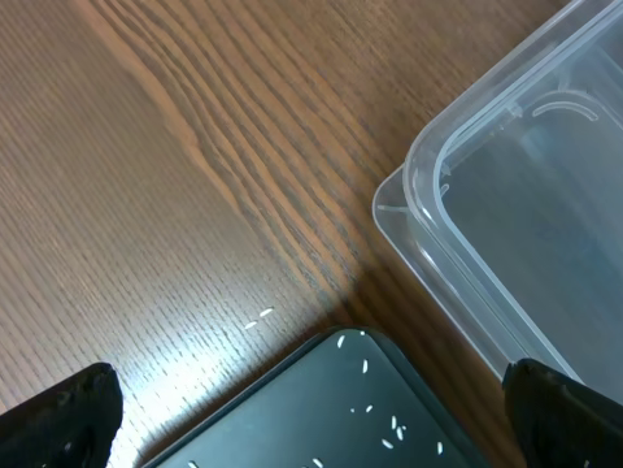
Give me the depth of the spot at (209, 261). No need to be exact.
It's roughly 23 centimeters from the lens.
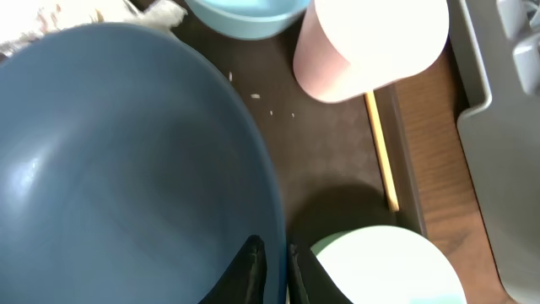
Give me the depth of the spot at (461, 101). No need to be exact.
It's roughly 24 centimeters from the lens.
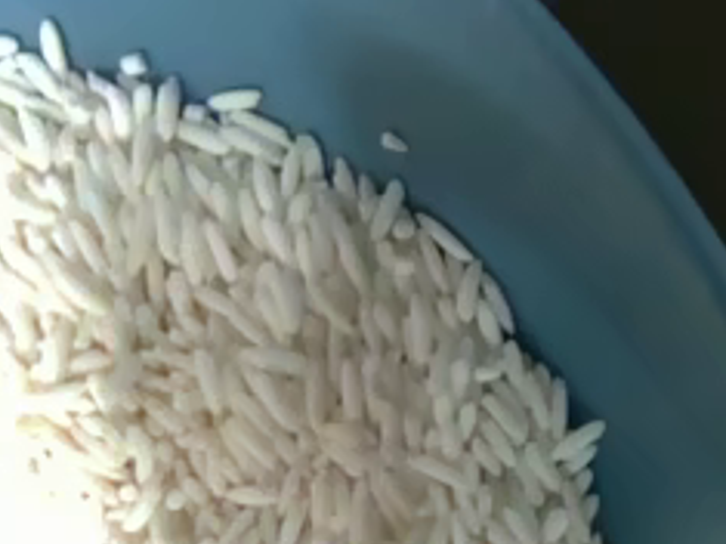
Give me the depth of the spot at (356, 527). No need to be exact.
It's roughly 10 centimeters from the lens.
